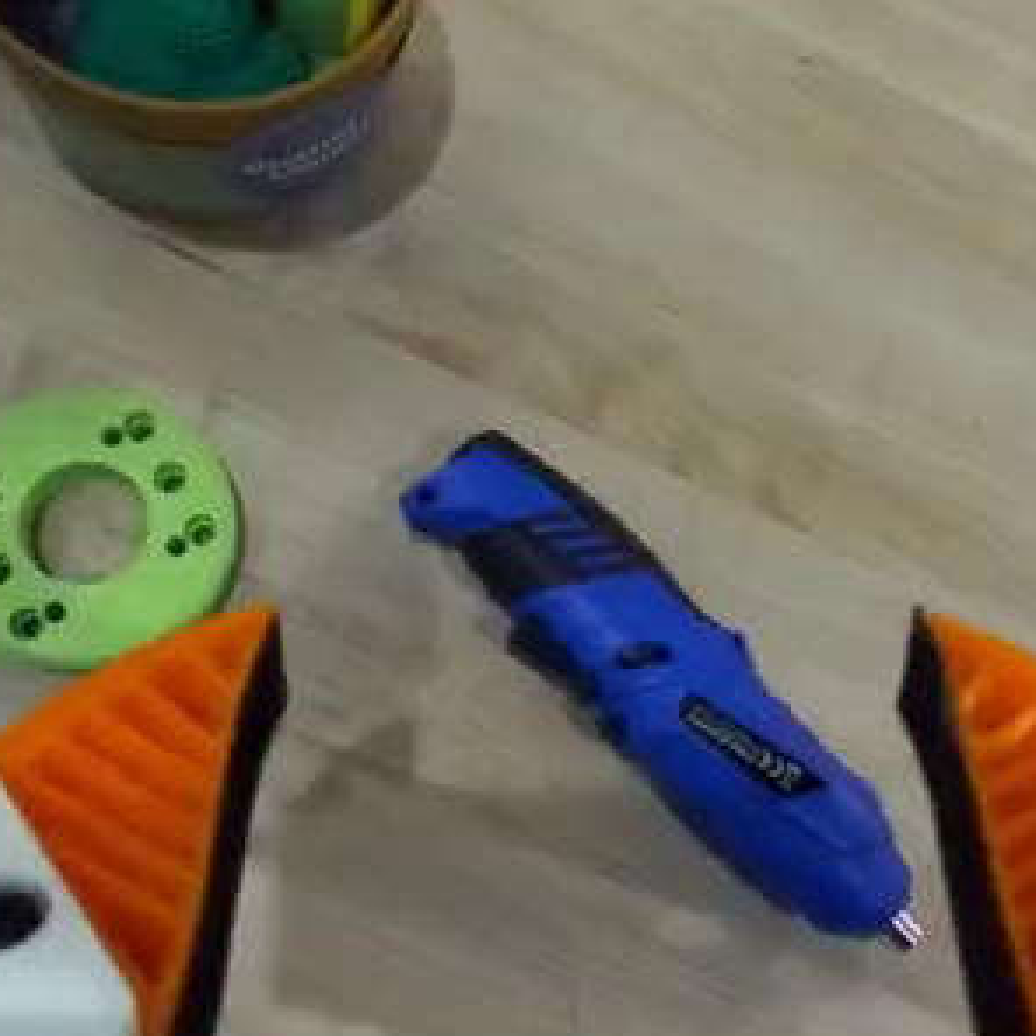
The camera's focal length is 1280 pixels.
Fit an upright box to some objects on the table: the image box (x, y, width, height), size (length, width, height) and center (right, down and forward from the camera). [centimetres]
blue electric screwdriver: [402, 430, 518, 518], [20.4, 5.0, 4.5], [4.8, 5.8, 41.3] cm

